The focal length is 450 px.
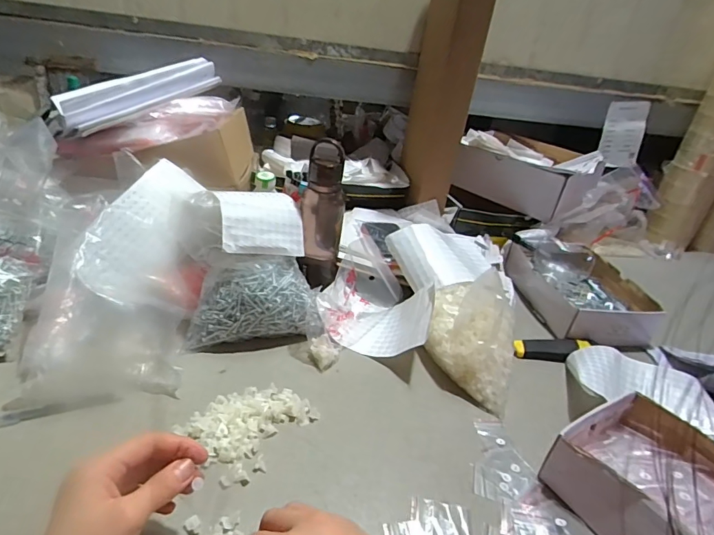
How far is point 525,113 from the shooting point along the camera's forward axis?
1.03 m

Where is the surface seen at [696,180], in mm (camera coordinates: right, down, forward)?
(777, -200, 1055)

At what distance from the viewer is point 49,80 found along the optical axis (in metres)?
0.87

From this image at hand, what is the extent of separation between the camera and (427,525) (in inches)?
16.67

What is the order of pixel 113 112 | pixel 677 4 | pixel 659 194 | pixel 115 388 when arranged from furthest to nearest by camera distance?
pixel 659 194 → pixel 677 4 → pixel 113 112 → pixel 115 388

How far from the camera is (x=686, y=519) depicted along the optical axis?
41.6 centimetres

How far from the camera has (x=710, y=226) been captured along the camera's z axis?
112.9 cm

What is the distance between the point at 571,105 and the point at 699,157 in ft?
1.02

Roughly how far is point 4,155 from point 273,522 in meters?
0.63

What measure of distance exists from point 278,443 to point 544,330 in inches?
18.36

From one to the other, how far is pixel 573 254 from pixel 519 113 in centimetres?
37.4

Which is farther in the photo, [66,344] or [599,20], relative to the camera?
[599,20]

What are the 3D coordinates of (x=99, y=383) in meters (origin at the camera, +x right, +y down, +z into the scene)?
(-0.300, 0.135, 0.506)

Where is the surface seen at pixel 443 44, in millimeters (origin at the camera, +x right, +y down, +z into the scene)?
(153, -396, 797)

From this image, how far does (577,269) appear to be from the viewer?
829mm

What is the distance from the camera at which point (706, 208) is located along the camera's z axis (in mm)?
1098

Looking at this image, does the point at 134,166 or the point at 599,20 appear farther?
the point at 599,20

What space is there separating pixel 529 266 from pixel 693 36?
64.1cm

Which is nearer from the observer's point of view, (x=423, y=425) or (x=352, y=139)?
(x=423, y=425)

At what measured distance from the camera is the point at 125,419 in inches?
18.73

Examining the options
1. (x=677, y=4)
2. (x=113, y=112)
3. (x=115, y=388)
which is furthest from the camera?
(x=677, y=4)

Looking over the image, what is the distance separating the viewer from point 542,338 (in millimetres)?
712

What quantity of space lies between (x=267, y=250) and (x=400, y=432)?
0.949ft
